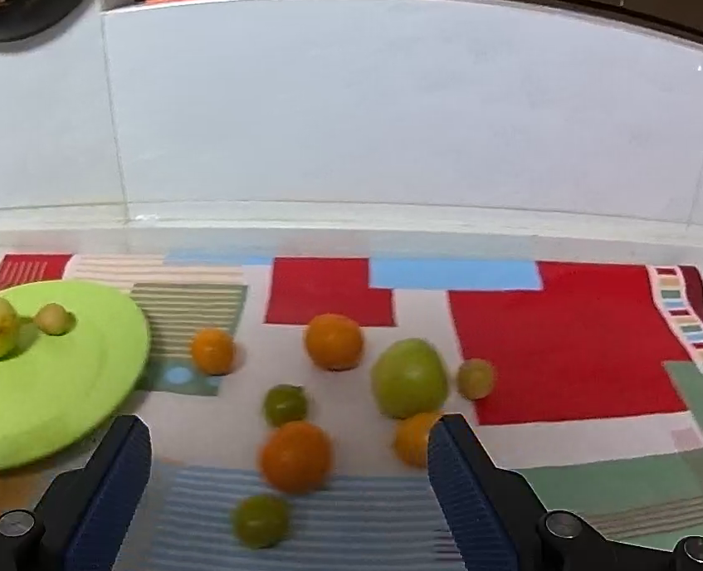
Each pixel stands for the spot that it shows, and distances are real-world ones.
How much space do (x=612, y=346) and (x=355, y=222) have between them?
0.251 meters

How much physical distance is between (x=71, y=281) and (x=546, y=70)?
460 millimetres

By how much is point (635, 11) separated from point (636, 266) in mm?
266

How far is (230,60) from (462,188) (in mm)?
235

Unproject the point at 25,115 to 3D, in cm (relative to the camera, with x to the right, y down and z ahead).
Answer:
(-31.2, -16.7, 40.4)

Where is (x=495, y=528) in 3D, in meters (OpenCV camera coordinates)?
(0.026, 0.042, 0.080)

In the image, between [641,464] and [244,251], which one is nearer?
[641,464]

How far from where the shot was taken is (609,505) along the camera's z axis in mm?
257

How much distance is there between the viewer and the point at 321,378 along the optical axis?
0.350 meters

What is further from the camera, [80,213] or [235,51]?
[80,213]

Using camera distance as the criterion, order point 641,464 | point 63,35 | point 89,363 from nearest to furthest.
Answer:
point 641,464, point 89,363, point 63,35

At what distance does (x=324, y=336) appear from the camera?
1.132 ft

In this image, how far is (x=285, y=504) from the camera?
0.239 m

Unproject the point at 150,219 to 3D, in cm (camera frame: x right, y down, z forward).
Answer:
(-19.3, -6.4, 46.7)

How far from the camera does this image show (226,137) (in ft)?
1.406

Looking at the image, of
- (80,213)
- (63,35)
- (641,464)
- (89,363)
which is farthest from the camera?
(80,213)

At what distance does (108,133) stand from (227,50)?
0.454ft

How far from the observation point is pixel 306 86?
16.02 inches

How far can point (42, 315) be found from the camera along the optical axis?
35.3 cm

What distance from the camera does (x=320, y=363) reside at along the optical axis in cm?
35.1

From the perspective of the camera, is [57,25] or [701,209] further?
[701,209]

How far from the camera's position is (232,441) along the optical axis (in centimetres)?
29.6

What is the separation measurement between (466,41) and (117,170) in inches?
13.28
